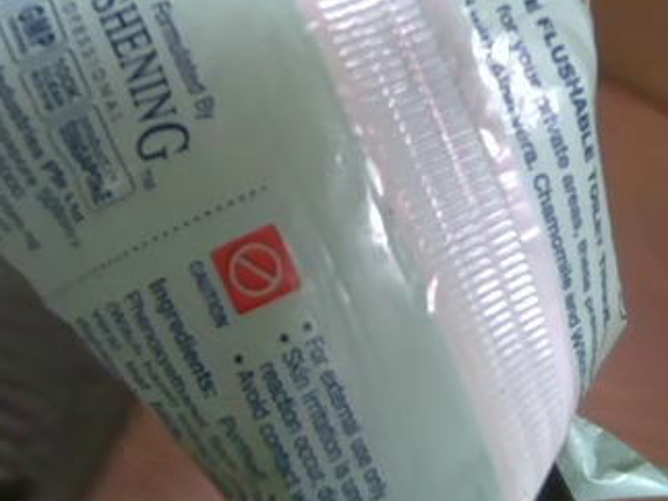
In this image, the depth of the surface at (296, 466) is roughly 6.7 cm.
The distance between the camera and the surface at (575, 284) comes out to 7.3 cm.
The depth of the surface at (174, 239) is 6.7 cm.
